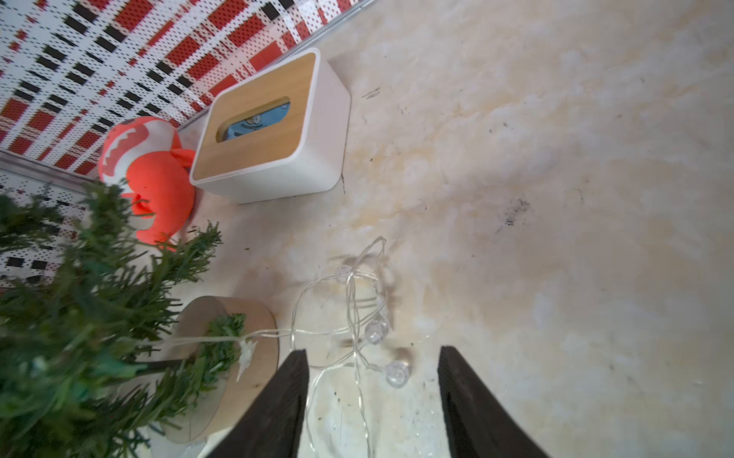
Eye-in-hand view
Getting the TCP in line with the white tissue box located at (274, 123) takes 10.2 centimeters to the left and 5.7 centimeters up.
